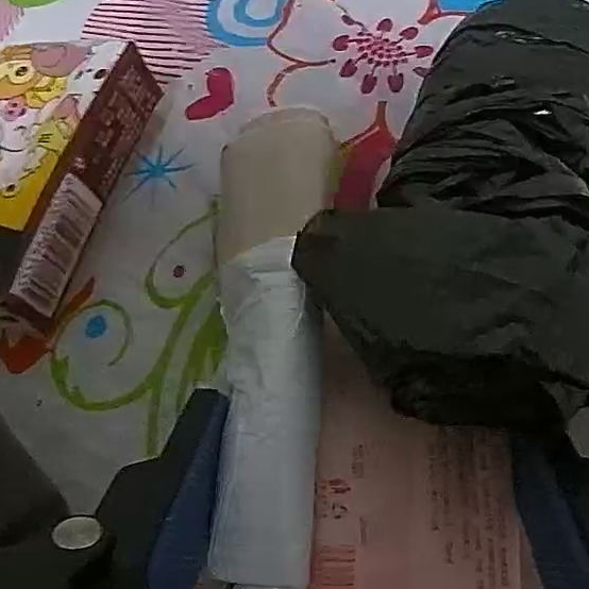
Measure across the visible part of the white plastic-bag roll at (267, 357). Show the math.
Real span ≈ 1.7 cm
Edge pixels: (226, 355), (319, 361)
Apparent span = √((319 - 226)² + (361 - 355)²) = 93 px
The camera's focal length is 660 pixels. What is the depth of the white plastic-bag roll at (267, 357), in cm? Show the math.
Depth = focal length · real span / apparent span = 660 · 1.7 / 93 = 12.1 cm
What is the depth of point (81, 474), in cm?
12.7
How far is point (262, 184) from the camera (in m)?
0.131
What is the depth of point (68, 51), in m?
0.159
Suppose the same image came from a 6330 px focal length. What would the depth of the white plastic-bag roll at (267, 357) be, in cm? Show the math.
Depth = focal length · real span / apparent span = 6330 · 1.7 / 93 = 115.7 cm
